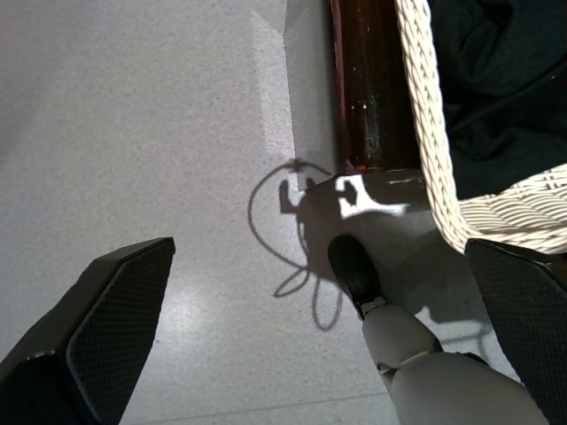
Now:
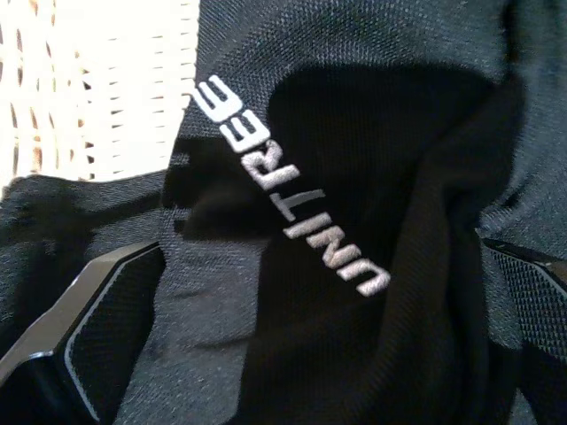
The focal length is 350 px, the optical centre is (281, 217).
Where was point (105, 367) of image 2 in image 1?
on the gripper
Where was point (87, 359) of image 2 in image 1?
on the gripper
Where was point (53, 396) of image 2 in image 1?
on the gripper
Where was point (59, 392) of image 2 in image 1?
on the gripper
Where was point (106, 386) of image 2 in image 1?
on the gripper
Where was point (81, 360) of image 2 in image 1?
on the gripper
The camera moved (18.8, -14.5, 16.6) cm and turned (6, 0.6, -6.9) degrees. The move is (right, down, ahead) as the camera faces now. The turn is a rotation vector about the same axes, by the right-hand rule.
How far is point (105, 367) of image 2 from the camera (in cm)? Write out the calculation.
Match in image 1: it moves with the camera, so can't triangulate
Depth by eye ≈ 7.5 cm
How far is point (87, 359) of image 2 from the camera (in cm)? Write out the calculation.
Match in image 1: it moves with the camera, so can't triangulate
Depth by eye ≈ 6.8 cm
